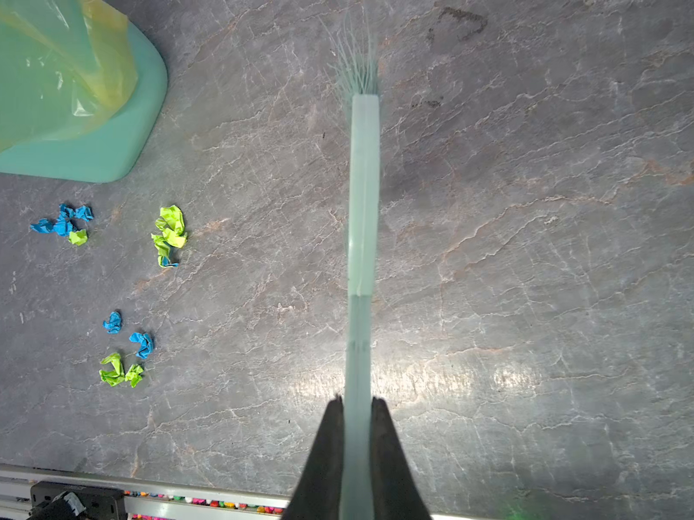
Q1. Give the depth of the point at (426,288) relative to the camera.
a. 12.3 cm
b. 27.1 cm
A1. b

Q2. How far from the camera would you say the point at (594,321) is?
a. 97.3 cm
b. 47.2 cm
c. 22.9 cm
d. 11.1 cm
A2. c

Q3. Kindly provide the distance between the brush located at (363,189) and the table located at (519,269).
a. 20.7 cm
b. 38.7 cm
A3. a

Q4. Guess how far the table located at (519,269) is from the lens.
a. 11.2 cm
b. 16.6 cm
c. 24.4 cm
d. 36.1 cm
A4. c

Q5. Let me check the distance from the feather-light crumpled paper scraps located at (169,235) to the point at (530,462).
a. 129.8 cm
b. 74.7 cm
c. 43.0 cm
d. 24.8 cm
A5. c

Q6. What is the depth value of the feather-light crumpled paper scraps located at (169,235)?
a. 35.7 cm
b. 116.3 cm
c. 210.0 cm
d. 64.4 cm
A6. a

